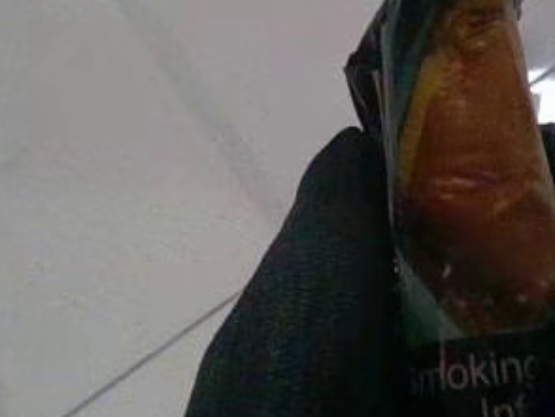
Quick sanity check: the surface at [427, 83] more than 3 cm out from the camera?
Yes.
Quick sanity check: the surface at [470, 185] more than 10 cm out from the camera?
No.
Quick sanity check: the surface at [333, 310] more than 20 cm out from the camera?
No.
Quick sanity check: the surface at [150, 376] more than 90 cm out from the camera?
No.
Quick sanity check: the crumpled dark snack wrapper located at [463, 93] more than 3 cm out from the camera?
Yes.
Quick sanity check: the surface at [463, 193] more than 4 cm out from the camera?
Yes.
